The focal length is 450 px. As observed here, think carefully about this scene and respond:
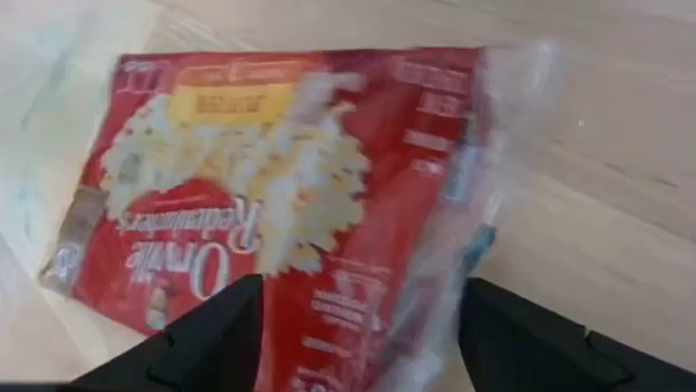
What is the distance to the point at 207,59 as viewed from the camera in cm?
15.6

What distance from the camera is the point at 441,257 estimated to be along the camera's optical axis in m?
0.11

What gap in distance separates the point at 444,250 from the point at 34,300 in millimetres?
205

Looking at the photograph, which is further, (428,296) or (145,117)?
(145,117)

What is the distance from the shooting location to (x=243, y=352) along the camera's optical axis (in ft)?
0.28

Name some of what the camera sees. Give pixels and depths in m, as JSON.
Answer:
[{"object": "popcorn bag", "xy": [283, 226], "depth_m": 0.121}]

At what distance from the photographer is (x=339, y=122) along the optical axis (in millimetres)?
124

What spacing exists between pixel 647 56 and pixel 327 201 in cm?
8.9

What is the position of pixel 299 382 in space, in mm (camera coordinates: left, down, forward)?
(12, 46, 109)

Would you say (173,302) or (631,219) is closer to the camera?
(631,219)

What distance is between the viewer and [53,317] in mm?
196

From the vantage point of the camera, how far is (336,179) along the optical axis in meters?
0.12

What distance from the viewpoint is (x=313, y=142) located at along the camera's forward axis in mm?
125

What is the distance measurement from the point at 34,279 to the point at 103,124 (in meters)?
0.10

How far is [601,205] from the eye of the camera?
0.12 meters

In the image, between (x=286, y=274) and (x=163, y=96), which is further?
(x=163, y=96)

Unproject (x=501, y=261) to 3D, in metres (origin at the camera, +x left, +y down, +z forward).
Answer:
(-0.040, 0.017, 0.122)
